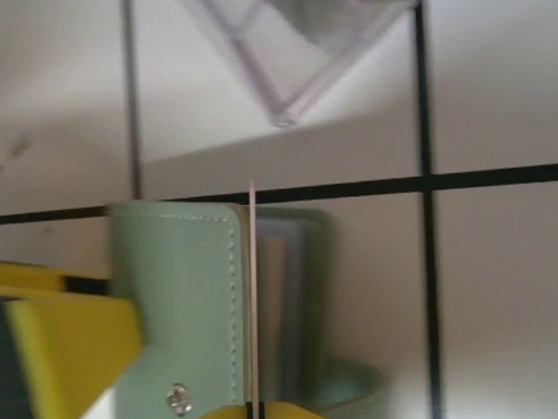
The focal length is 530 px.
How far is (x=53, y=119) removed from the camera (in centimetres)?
20.6

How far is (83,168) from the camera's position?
0.198 m

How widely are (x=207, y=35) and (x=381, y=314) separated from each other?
0.102m

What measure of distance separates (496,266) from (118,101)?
13.6 centimetres

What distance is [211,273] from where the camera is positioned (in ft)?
0.434

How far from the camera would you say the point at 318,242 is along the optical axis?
5.88 inches

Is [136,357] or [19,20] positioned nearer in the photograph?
[136,357]

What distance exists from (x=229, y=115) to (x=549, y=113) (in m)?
0.088

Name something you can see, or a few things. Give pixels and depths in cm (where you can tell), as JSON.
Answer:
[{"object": "green cover", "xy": [174, 302], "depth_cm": 13.9}, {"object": "tan card", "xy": [254, 302]}]

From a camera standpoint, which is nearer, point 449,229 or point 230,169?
point 449,229

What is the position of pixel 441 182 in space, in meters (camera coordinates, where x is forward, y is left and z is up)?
(0.136, -0.041, 0.007)

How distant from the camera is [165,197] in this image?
7.02 inches

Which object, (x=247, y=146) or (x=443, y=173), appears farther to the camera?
(x=247, y=146)

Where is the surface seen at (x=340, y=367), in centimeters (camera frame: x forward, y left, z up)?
(14.8, -1.7, -4.5)

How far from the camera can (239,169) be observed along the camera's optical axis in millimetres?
164

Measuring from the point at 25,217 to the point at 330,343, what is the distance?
0.467 feet

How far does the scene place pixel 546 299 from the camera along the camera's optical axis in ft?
0.409

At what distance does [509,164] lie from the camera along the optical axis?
5.07 inches
